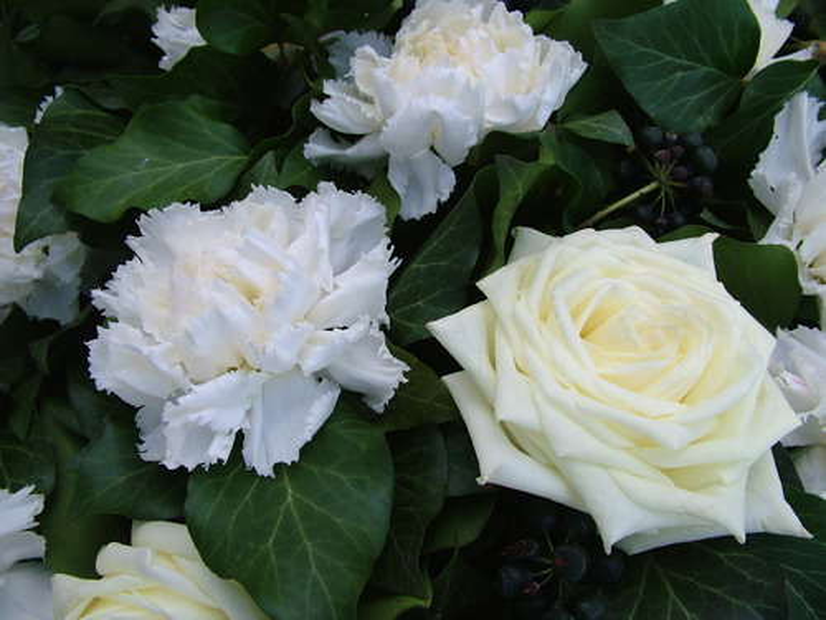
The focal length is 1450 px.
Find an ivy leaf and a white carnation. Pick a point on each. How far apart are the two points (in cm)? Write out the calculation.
Ivy leaf: pixel (157, 162), depth ≈ 36.6 cm
White carnation: pixel (248, 323), depth ≈ 30.6 cm
Difference across the image ≈ 5.0 cm
Depth difference = 36.6 - 30.6 = 6.0 cm
Total distance = sqrt(difference across the image^2 + depth difference^2) = sqrt(5.0^2 + 6.0^2) = 7.8 cm
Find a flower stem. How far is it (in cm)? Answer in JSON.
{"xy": [620, 204], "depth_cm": 36.4}
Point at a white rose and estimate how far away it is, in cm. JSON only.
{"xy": [621, 387], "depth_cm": 31.3}
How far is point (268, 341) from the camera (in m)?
0.306
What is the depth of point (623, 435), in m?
0.311
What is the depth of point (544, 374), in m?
0.310
